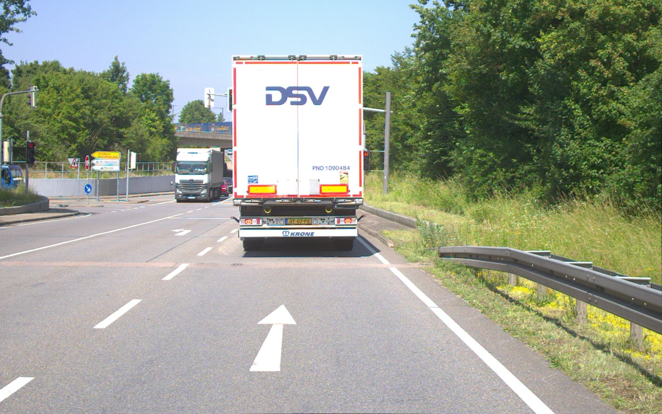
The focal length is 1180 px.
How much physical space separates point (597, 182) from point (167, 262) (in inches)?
454

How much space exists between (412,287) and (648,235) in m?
5.19

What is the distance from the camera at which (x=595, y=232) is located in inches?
904

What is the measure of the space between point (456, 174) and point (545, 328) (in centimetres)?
4031

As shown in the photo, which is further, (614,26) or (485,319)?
(614,26)

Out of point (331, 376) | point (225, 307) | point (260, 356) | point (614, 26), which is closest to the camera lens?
point (331, 376)

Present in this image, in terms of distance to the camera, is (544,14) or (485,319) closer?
(485,319)

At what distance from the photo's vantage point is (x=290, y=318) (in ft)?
42.5

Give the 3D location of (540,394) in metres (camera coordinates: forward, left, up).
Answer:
(8.45, -1.51, -1.36)

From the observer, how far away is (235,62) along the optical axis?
74.7ft

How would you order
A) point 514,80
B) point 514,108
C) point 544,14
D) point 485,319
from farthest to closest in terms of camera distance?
point 514,108 > point 514,80 > point 544,14 > point 485,319

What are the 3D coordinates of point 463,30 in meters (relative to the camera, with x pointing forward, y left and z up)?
(47.93, -5.45, 6.93)

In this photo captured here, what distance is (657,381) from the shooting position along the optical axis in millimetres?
8736

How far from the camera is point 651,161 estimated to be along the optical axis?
2359cm

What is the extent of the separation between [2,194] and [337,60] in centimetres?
3270

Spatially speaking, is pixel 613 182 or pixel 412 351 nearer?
pixel 412 351

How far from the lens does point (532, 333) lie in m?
11.7

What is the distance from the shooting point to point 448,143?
5116cm

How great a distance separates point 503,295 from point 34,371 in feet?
24.4

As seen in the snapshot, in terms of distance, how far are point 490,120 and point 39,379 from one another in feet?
119

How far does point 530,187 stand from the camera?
36689 millimetres

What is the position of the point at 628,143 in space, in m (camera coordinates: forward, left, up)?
(27.13, -6.89, 1.36)

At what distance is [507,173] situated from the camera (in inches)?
1483
